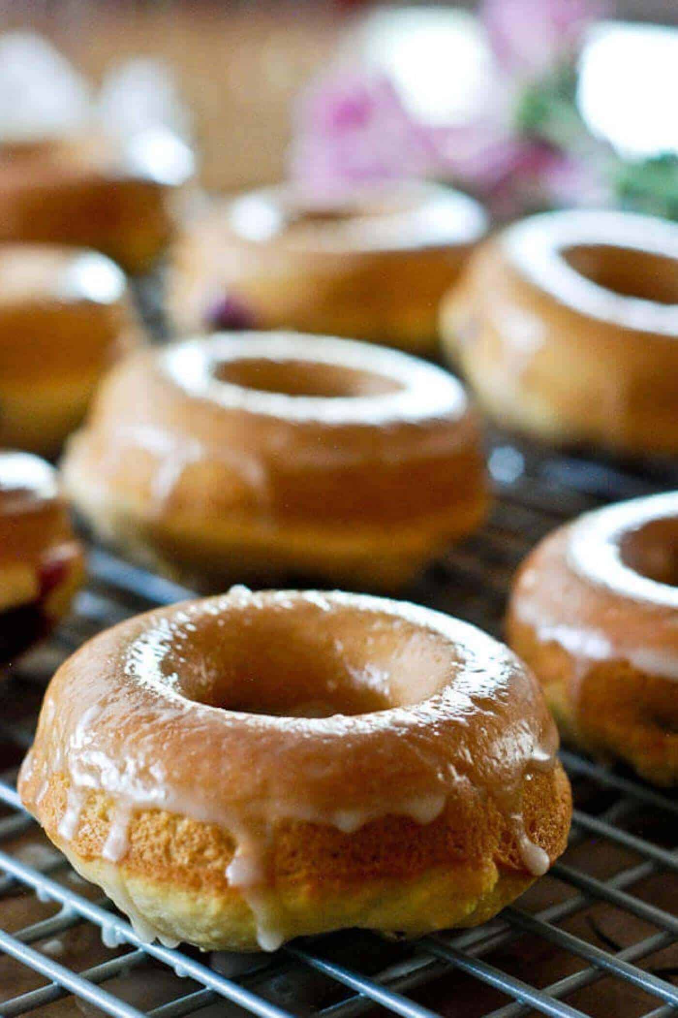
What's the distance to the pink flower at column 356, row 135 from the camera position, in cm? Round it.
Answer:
71
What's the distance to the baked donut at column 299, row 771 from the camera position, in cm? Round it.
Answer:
34
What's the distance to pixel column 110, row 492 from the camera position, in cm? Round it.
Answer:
48
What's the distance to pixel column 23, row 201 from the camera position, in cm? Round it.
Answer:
62
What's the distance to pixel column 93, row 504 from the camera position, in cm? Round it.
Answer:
49
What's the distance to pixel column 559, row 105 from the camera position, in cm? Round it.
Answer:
67
